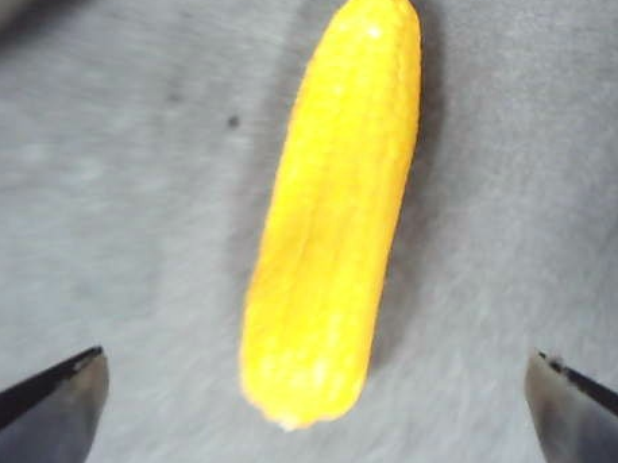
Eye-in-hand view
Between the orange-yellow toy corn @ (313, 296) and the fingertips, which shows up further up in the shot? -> the orange-yellow toy corn @ (313, 296)
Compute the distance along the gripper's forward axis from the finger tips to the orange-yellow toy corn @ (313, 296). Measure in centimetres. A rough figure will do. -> 4
